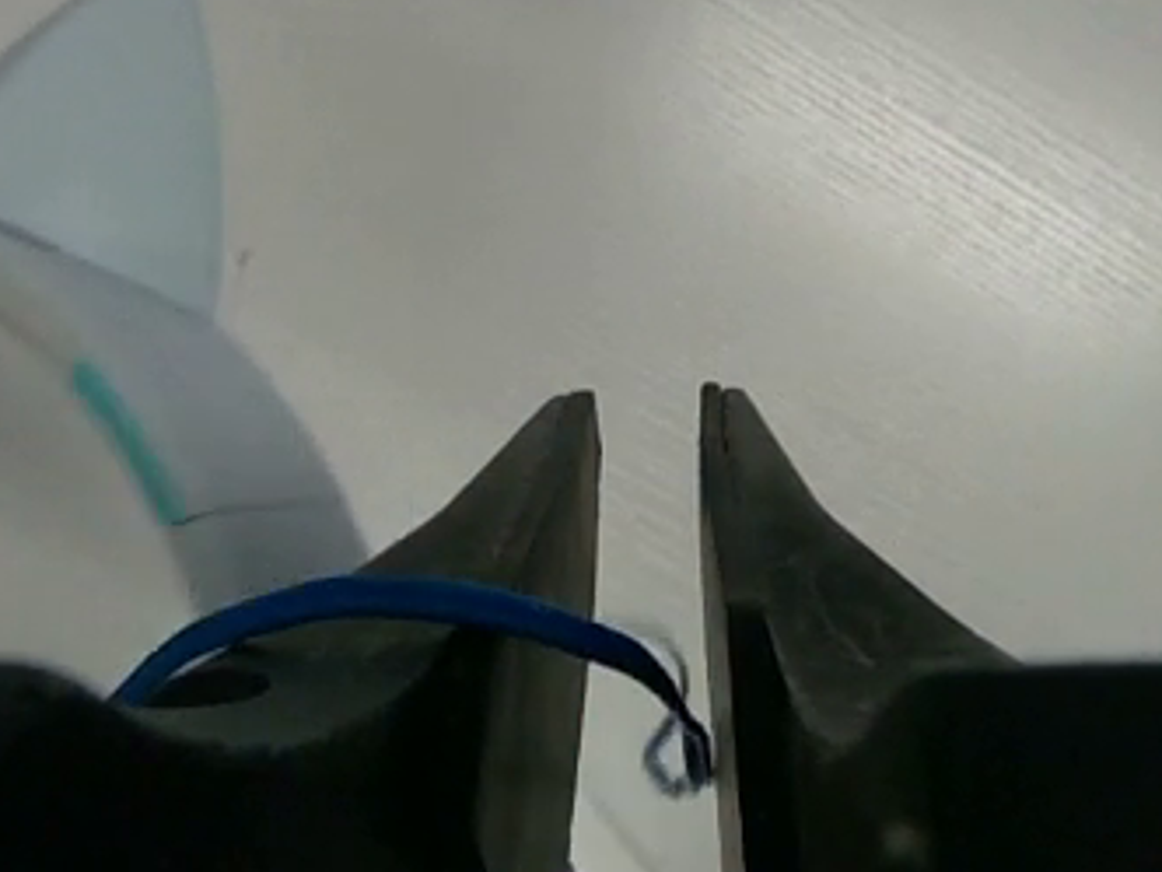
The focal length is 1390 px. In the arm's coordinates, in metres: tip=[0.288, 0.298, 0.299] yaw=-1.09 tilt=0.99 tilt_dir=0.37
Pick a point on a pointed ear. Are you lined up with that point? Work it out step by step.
Pointed ear: pixel (78, 145)
Spot straight below the gripper: (539, 400)
Gap right in the image ≈ -0.067 m
Gap up in the image ≈ 0.034 m
Image right, in the arm's axes = (cos(yaw), sin(yaw)) = (cos(-1.09), sin(-1.09)) = (0.462, -0.887)
Image up, in the arm's axes = (-sin(yaw), cos(yaw)) = (0.887, 0.462)
Move = gap right × image right + gap up × image up = -0.067 × (0.462, -0.887) + 0.034 × (0.887, 0.462) = (-0.001, 0.075) m
New position = tip + move = (0.288, 0.298) + (-0.001, 0.075) = (0.287, 0.373) m
Length of the move = √((-0.001)² + 0.075²) = 0.075 m
Lined up (within 0.02 m)? 0.075 ≥ 0.02, so no
